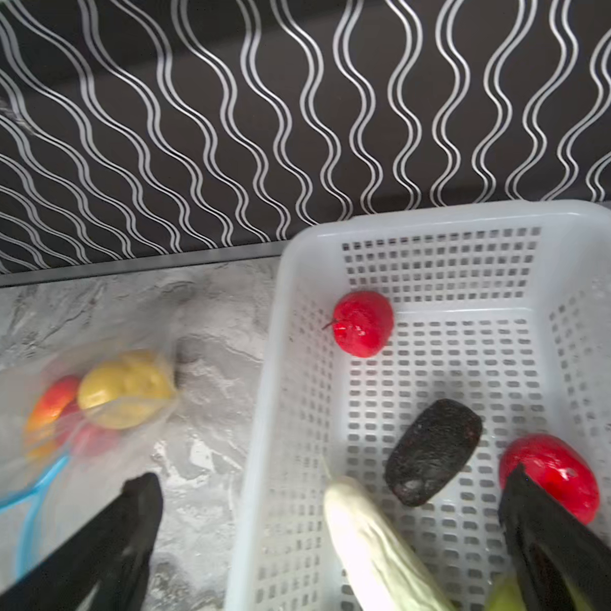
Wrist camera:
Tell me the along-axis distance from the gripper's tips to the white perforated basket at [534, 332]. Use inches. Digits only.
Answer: 8.2
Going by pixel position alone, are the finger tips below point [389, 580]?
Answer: no
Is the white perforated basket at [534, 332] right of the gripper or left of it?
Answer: right
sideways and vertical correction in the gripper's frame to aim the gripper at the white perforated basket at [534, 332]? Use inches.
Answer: 7.6 to the right; 3.3 down
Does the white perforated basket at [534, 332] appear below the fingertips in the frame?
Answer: no
